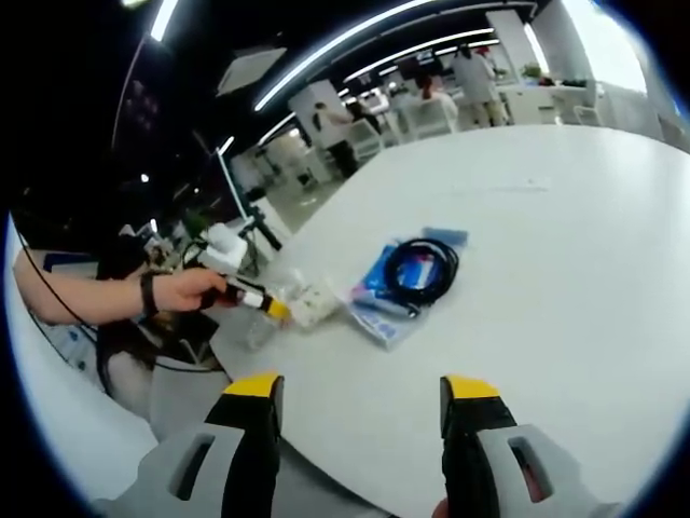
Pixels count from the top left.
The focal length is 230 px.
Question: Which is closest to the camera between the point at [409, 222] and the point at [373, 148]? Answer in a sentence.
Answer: In the depth comparison of the point at [409, 222] and the point at [373, 148], the closer one is the point at [409, 222].

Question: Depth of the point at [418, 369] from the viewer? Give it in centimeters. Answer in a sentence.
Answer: Looking through the camera, the point at [418, 369] is about 24.1 centimeters away.

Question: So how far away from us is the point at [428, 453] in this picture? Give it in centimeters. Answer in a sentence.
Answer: The point at [428, 453] is at a depth of 16.2 centimeters.

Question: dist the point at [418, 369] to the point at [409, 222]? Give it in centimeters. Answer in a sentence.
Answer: A string stretched from the point at [418, 369] to the point at [409, 222] would measure 32.1 centimeters.

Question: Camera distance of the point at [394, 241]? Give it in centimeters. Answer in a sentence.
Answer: The camera is separated from the point at [394, 241] by 45.1 centimeters.

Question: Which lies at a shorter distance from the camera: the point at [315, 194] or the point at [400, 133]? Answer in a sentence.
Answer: Looking at the point at [315, 194] and the point at [400, 133], the camera sits closer to the point at [400, 133].

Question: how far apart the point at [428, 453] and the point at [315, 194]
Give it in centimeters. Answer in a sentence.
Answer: Measured in 3D, the distance from the point at [428, 453] to the point at [315, 194] is 403.0 centimeters.

